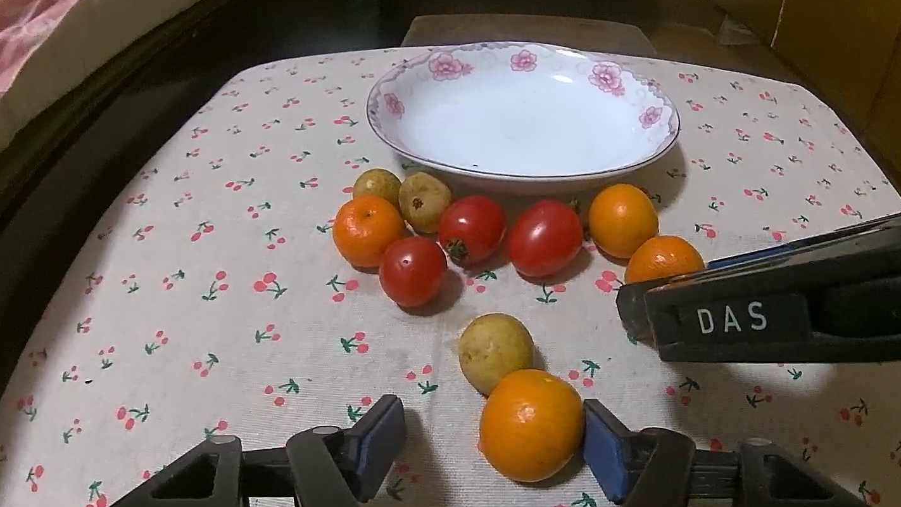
the white flowered plate seen at x=511, y=116 is the destination; in depth from the camera, the smooth orange seen at x=532, y=417 goes farther
Left/right direction to push the cherry-print cloth seen at x=208, y=308 to the white flowered plate seen at x=511, y=116: right.
For the cherry-print cloth seen at x=208, y=308 to get to the smooth orange seen at x=532, y=417, it must be dragged across the image to the right.
versus the cherry-print cloth seen at x=208, y=308, the white flowered plate seen at x=511, y=116 in camera depth: farther
toward the white flowered plate seen at x=511, y=116, the camera-relative depth direction for the yellow-green fruit seen at x=496, y=345: farther
To reach the cherry-print cloth seen at x=208, y=308, the yellow-green fruit seen at x=496, y=345 would have to move horizontally in the image, toward the left.
In image terms, the vertical direction the white flowered plate seen at x=511, y=116 must move to reach the yellow-green fruit seen at x=496, y=345 is down.
